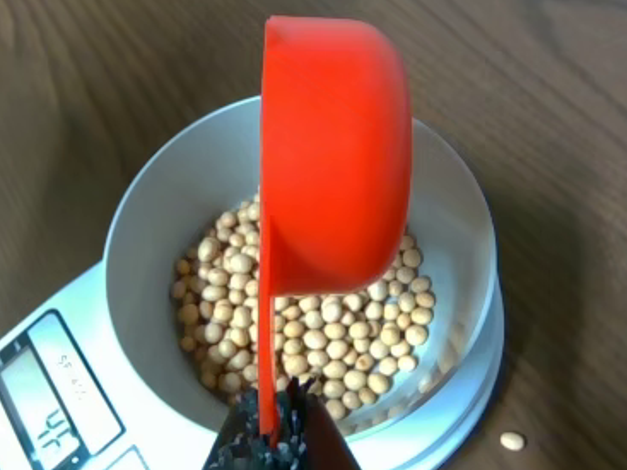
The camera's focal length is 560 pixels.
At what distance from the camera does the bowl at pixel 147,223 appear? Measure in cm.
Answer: 18.9 centimetres
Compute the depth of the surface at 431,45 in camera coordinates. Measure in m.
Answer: 0.312 metres
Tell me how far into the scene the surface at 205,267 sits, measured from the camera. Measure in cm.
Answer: 20.5 centimetres
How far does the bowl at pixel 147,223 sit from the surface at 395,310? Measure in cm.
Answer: 9.1 centimetres
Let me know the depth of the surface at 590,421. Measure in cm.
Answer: 21.7 centimetres
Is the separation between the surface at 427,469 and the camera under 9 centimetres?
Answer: No
